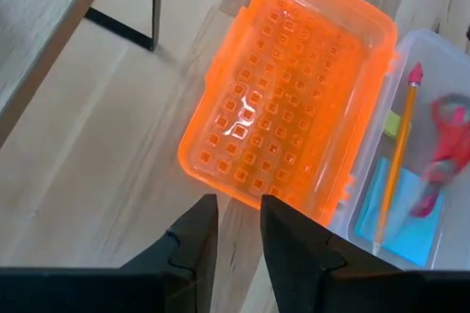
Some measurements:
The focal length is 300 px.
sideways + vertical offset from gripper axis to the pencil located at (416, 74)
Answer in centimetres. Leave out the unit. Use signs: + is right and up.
(+18.9, +3.1)

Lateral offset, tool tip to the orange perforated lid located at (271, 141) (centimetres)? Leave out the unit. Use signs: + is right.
+3.9

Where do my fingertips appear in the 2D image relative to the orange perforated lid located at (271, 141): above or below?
below

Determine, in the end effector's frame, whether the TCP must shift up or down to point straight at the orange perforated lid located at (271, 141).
down

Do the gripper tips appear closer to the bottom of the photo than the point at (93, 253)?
no

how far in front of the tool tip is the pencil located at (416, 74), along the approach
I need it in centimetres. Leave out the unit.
21.5

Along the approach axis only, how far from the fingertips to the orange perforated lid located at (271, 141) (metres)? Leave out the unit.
0.164

